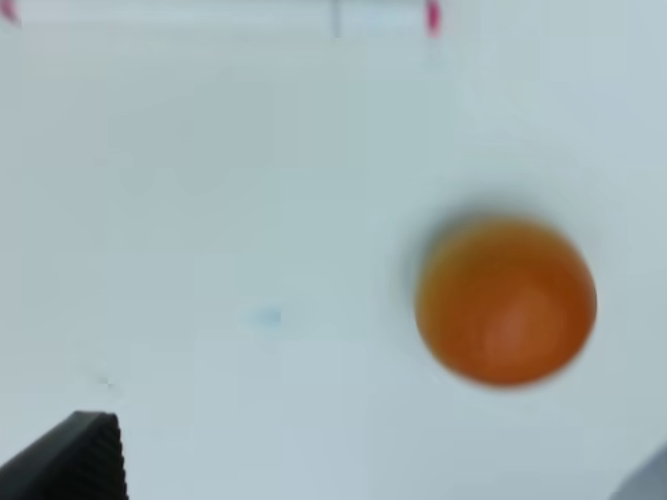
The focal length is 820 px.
<question>Estimate the camera's range to the spot at x=78, y=311.
(a) 20 cm
(b) 35 cm</question>
<answer>(b) 35 cm</answer>
<question>Tell me how far into the scene the spot at x=74, y=200 sits, measured from the camera.
(a) 14 cm
(b) 9 cm
(c) 22 cm
(d) 34 cm</question>
<answer>(d) 34 cm</answer>
<question>Is the spot at x=253, y=489 nearer than 20 cm to the camera or not?
(a) No
(b) Yes</question>
<answer>(a) No</answer>
<question>Find the depth of the spot at x=559, y=408.
(a) 71 cm
(b) 18 cm
(c) 139 cm
(d) 36 cm</question>
<answer>(d) 36 cm</answer>
<question>What's the 3D distance the spot at x=509, y=481 to the spot at x=78, y=311?
(a) 39 cm
(b) 77 cm
(c) 149 cm
(d) 20 cm</question>
<answer>(d) 20 cm</answer>
